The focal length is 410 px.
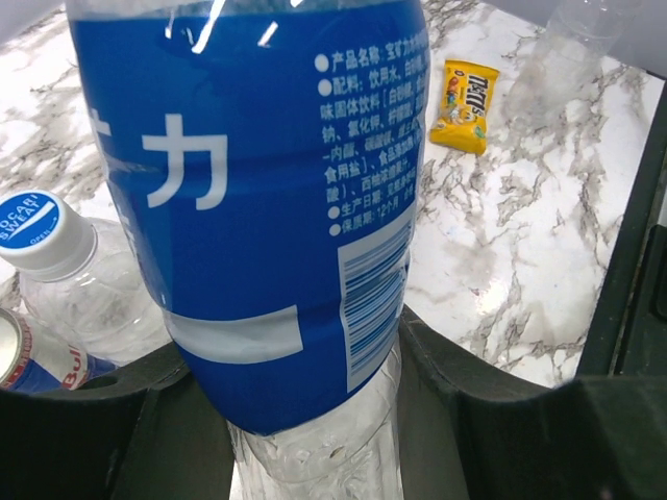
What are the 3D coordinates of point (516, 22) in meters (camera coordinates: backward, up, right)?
(-0.559, 0.322, 0.249)

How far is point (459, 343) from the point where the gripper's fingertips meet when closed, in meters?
0.251

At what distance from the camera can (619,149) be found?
47.5cm

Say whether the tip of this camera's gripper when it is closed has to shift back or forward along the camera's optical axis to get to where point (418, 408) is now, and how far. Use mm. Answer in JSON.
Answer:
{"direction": "back", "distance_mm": 61}

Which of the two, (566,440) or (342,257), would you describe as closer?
(566,440)

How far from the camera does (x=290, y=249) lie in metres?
0.067

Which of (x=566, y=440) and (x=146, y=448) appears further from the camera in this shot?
(x=146, y=448)

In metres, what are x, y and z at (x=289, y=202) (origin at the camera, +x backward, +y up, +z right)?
(-0.064, 0.008, -0.007)

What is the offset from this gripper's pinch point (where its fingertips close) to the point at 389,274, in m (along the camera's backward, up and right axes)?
(0.064, 0.015, 0.017)

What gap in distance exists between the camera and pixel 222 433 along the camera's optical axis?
0.107 m

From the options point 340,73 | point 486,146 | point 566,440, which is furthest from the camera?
point 486,146

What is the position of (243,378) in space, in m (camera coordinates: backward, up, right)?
(-0.080, -0.024, -0.018)

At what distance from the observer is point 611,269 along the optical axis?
411 mm

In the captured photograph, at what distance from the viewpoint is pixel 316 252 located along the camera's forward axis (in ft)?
0.228

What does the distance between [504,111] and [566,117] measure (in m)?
0.078

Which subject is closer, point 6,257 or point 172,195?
point 172,195

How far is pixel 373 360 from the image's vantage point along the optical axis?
92 mm

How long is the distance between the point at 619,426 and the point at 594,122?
57.1 centimetres

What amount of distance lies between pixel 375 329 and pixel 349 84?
5.0cm

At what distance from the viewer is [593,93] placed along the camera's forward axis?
1.679ft

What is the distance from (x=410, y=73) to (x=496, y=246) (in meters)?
0.371

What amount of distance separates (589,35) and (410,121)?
0.439m

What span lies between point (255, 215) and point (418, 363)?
0.160 feet

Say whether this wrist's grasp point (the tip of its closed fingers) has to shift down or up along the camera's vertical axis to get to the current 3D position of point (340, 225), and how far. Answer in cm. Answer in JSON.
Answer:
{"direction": "up", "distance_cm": 2.4}

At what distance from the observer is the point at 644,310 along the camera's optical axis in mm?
394

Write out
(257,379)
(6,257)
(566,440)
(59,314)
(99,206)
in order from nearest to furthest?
(566,440), (257,379), (6,257), (59,314), (99,206)

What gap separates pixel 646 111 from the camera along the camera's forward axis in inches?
19.92
